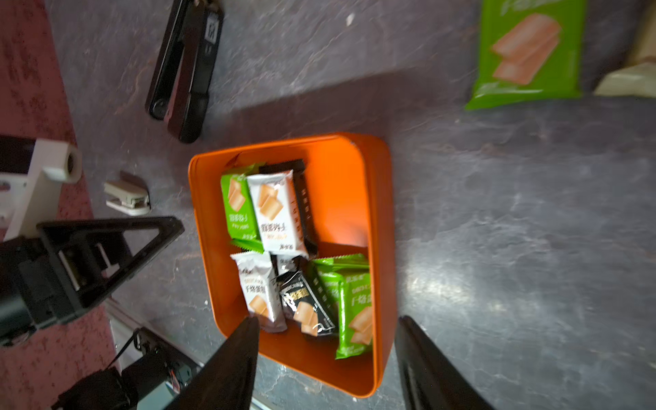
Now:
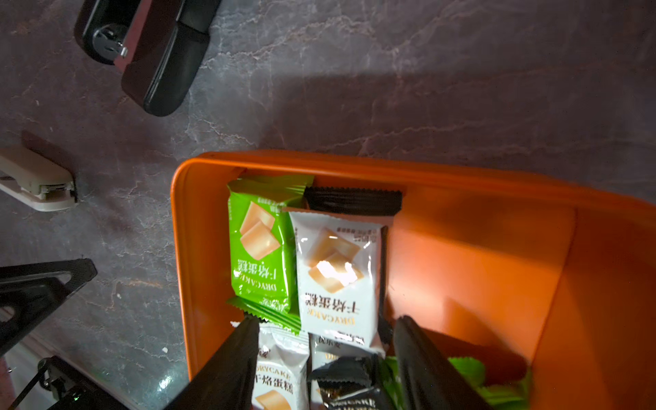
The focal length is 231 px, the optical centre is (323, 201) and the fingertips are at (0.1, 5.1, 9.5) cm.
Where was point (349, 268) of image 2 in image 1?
[276, 203]
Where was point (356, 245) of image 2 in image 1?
[276, 188]
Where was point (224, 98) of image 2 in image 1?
[220, 127]
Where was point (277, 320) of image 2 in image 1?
[252, 247]
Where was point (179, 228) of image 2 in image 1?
[195, 201]
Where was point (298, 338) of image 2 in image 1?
[265, 257]
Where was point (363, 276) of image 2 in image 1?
[283, 206]
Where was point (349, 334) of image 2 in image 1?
[285, 245]
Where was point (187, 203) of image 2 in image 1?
[198, 186]
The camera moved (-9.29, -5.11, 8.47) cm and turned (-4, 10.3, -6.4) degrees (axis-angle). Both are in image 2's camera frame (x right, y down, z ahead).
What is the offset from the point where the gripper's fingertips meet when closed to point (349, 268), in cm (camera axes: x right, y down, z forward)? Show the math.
Match in image 1: (276, 203)
Lens distortion: small
Corrected for the turn = (276, 203) rotated by (4, -10.3, 6.4) degrees = (231, 179)
Shift in x = 231 - 349 = -118 px
Pixels from centre = 231 - 323 = -92 px
Depth = (focal length · move right - pixels from centre · move ahead) / shift = (231 · (-9.29) - (-92) · 8.47) / (-118) = (-2145.99 - (-779.24)) / (-118) = -1366.75 / (-118) = 11.6 cm
Right of the camera ≈ 1.3 cm
Down from the camera ≈ 3.2 cm
From the fingertips = (right, down, depth) - fingertips = (1.3, 3.2, 11.6) - (0.1, 5.1, 9.5) = (1.2, -1.9, 2.1) cm
Between the fingers? no
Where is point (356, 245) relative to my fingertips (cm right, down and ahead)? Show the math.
Match in image 1: (276, 188)
Lens distortion: small
Corrected for the turn = (276, 188) rotated by (4, -10.3, 6.4) degrees = (233, 163)
Shift in x = 233 - 356 = -123 px
Pixels from centre = 233 - 323 = -90 px
Depth = (focal length · move right - pixels from centre · move ahead) / shift = (231 · (-9.29) - (-90) · 8.47) / (-123) = (-2145.99 - (-762.3)) / (-123) = -1383.69 / (-123) = 11.2 cm
Right of the camera ≈ 1.6 cm
Down from the camera ≈ 2.0 cm
From the fingertips = (right, down, depth) - fingertips = (1.6, 2.0, 11.2) - (0.1, 5.1, 9.5) = (1.5, -3.1, 1.7) cm
Between the fingers? no
